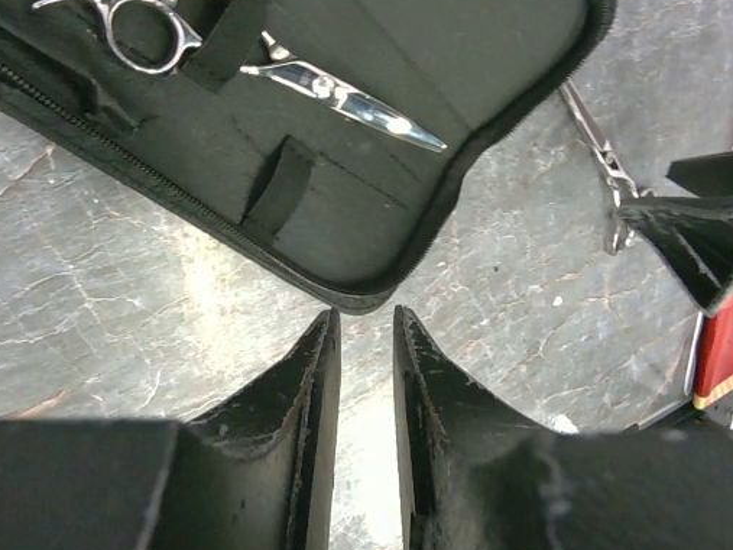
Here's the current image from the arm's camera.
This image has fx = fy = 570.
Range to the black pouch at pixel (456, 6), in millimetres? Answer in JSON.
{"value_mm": 254}
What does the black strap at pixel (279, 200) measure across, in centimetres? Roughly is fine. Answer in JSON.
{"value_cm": 2}
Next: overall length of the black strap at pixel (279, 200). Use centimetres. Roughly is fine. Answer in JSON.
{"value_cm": 4}
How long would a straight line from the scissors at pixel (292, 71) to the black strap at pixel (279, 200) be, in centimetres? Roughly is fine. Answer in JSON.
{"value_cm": 5}
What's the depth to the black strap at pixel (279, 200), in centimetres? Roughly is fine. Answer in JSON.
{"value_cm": 23}
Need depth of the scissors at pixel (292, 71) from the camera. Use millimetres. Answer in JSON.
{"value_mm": 221}
